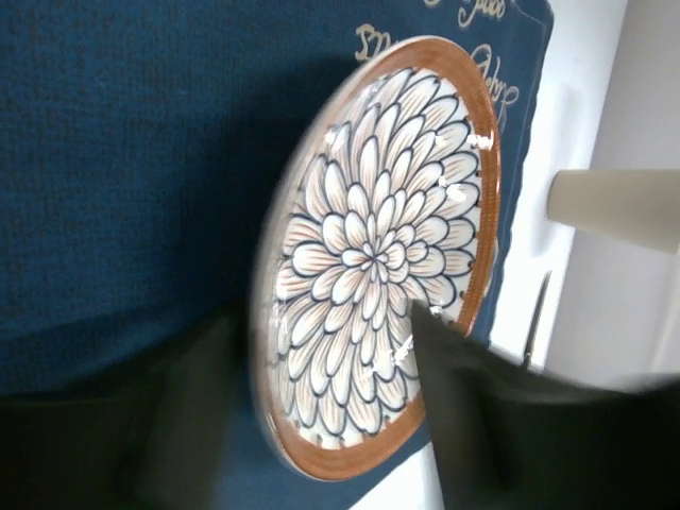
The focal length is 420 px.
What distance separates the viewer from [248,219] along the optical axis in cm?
16.6

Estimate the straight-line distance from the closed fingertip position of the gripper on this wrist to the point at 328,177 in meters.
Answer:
0.058

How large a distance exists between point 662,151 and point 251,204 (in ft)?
2.156

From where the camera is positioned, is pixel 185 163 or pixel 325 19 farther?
pixel 325 19

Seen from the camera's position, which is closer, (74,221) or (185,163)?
(74,221)

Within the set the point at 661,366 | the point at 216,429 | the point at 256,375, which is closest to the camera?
the point at 216,429

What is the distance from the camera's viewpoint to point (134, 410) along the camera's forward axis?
71mm

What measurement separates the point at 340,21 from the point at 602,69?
1.597 ft

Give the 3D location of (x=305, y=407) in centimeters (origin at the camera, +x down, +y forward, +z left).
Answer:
(6.8, 19.4, 1.7)

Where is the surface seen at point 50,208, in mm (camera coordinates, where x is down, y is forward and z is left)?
(-15, 115, 82)

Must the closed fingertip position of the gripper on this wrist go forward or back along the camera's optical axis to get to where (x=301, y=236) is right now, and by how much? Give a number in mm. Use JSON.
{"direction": "forward", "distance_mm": 23}

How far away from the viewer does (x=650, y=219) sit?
40.0 cm

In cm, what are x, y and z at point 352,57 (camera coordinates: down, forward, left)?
(-9.2, 18.6, -0.4)

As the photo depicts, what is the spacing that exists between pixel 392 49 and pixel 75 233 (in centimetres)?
11.9

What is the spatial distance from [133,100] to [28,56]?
0.026 meters

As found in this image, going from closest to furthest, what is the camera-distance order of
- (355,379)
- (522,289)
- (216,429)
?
(216,429) → (355,379) → (522,289)

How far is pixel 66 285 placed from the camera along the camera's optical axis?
0.123m

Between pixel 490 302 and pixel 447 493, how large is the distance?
0.310 m

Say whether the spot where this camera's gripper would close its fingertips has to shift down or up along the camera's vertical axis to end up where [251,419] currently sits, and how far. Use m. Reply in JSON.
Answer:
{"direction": "down", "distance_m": 0.057}

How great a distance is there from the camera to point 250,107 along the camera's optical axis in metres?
0.154

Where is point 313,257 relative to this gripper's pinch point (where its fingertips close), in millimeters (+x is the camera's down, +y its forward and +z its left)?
(-18, 31, 7)

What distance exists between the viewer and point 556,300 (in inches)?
24.58

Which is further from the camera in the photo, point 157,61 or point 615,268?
point 615,268

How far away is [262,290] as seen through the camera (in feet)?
0.432

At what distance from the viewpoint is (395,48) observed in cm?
14.3

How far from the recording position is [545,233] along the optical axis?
491mm

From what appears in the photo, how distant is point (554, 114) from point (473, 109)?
0.249 m
